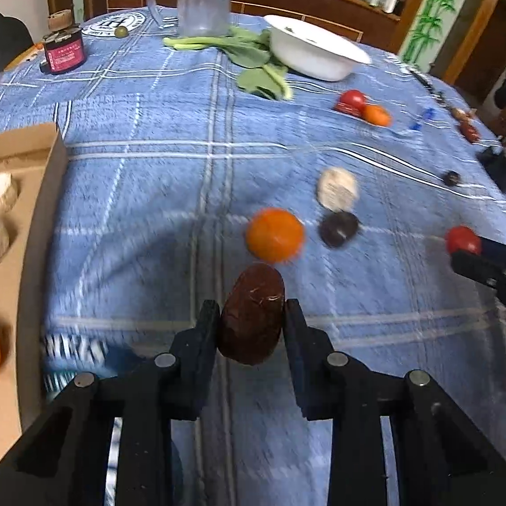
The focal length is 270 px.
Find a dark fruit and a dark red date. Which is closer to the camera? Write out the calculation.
Dark fruit: at (338, 228), depth ~ 17.1 cm
Dark red date: at (251, 318), depth ~ 10.3 cm
Compare the depths: 10.3 < 17.1
Closer: dark red date
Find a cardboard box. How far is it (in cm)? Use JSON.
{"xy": [47, 185], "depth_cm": 13.8}
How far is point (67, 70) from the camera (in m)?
0.26
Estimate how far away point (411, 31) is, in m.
0.68
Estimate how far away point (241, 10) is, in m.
0.66
